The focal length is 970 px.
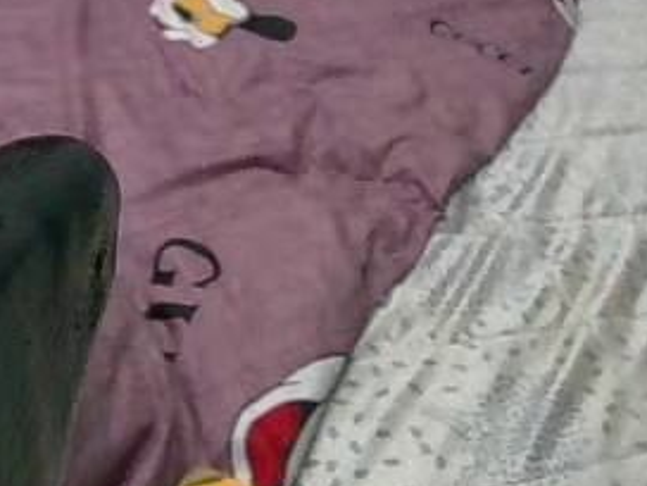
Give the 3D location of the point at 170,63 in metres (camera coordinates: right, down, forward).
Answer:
(-0.118, -0.139, 0.731)

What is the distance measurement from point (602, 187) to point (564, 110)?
0.10m

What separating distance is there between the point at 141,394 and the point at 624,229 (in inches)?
14.29

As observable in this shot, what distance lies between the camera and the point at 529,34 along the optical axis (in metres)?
0.82

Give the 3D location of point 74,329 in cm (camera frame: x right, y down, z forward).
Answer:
(-2.3, 0.8, 9.2)

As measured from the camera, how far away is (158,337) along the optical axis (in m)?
0.53

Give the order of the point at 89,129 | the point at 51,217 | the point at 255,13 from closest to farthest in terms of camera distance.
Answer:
the point at 51,217 < the point at 89,129 < the point at 255,13

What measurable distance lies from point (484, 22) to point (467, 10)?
2.1 centimetres

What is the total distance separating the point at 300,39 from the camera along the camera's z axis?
779 millimetres

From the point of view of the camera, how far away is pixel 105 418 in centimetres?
44.8

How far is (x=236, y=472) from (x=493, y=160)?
33.1 centimetres

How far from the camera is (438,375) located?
21.65 inches

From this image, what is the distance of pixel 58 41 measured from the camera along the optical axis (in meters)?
0.74

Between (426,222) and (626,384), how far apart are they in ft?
0.54

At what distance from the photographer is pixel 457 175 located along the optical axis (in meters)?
0.67

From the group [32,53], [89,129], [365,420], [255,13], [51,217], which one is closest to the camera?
[51,217]

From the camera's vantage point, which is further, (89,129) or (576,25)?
(576,25)

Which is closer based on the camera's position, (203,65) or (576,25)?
(203,65)

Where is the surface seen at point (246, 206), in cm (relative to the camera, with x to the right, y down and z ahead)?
(-4.8, -2.4, 60.3)

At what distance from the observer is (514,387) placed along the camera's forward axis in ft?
1.79

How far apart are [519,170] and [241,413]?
31.2 cm

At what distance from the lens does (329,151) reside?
0.67 meters
